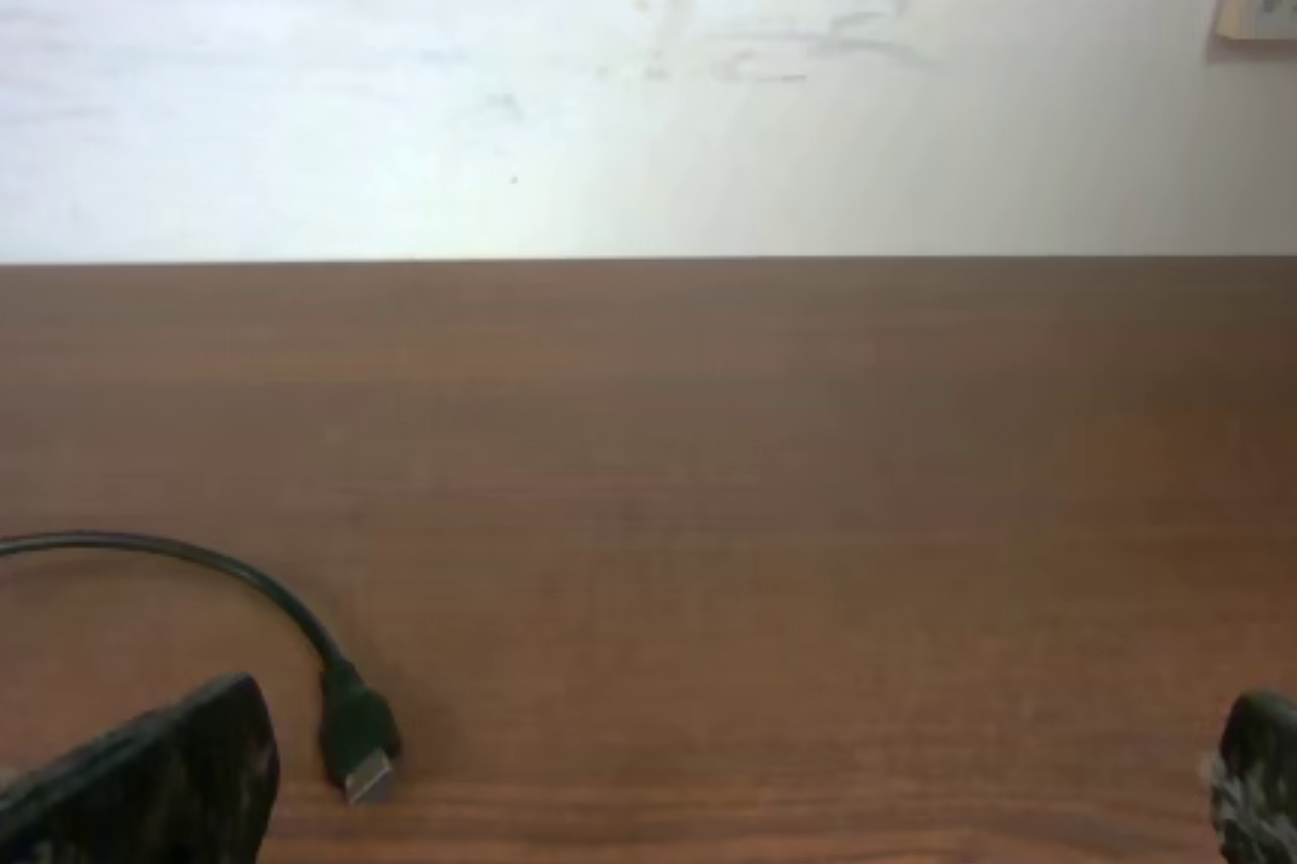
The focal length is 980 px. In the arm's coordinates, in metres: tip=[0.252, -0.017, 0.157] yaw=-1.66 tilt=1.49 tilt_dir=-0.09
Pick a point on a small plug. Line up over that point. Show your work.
Small plug: at (359, 742)
Where the gripper would land: below the image
Offset right in the image ≈ -0.113 m
Offset up in the image ≈ 0.131 m
Image right, in the arm's axes = (cos(yaw), sin(yaw)) = (cos(-1.66), sin(-1.66)) = (-0.089, -0.996)
Image up, in the arm's axes = (-sin(yaw), cos(yaw)) = (0.996, -0.089)
Move = offset right · image right + offset up · image up = -0.113 · (-0.089, -0.996) + 0.131 · (0.996, -0.089) = (0.141, 0.101) m
New position = tip + move = (0.252, -0.017) + (0.141, 0.101) = (0.393, 0.084) m
Distance to move = √(0.141² + 0.101²) = 0.173 m
Lined up already (within 0.02 m)? 0.173 ≥ 0.02, so no
